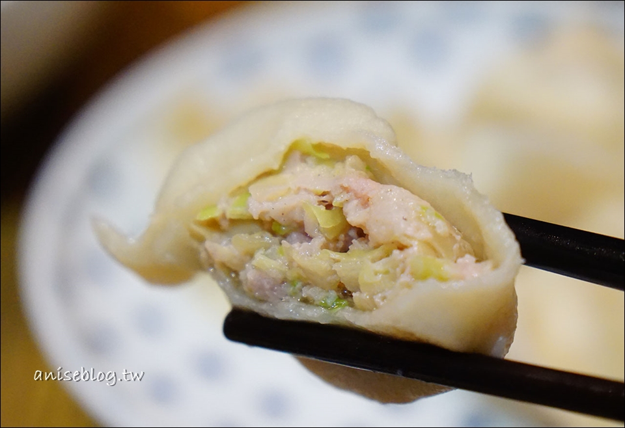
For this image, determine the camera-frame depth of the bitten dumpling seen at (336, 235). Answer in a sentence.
The camera sees the bitten dumpling seen at (336, 235) at a depth of 3.8 inches.
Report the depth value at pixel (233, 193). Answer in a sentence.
The camera sees pixel (233, 193) at a depth of 4.1 inches.
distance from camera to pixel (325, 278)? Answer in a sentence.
The camera is separated from pixel (325, 278) by 3.8 inches.
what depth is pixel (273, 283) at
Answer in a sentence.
The range from the camera to pixel (273, 283) is 3.9 inches.
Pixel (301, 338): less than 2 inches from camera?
no
